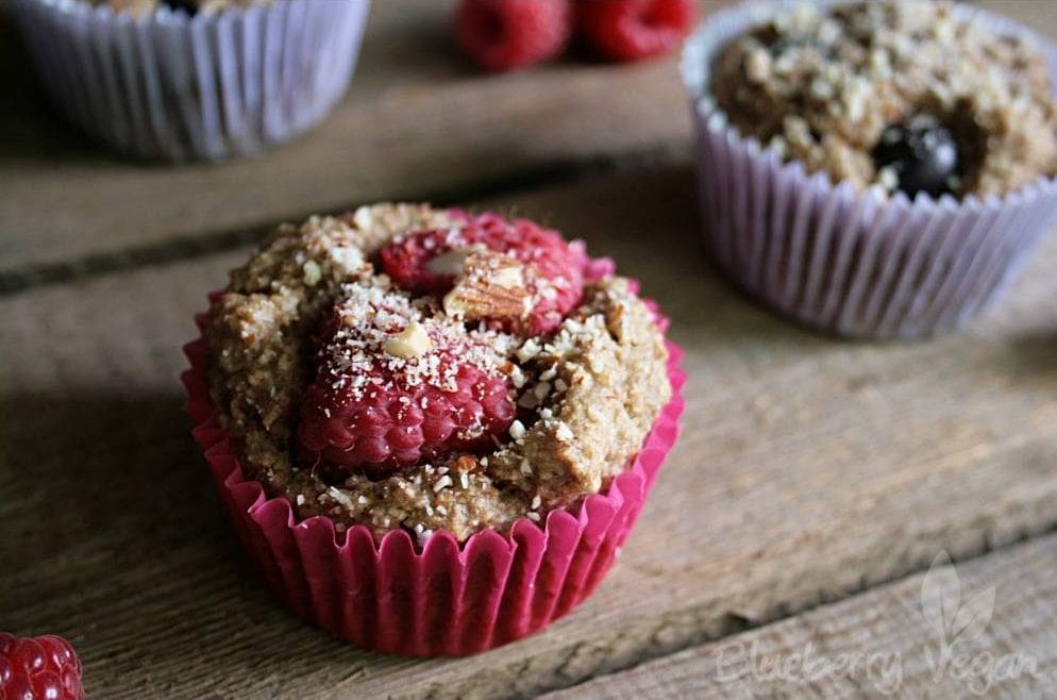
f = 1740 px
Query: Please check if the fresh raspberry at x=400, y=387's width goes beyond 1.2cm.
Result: Yes.
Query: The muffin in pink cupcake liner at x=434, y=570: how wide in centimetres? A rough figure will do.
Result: 6
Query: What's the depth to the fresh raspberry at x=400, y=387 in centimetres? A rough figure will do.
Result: 23
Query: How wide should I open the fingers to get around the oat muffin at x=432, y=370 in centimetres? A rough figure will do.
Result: 6
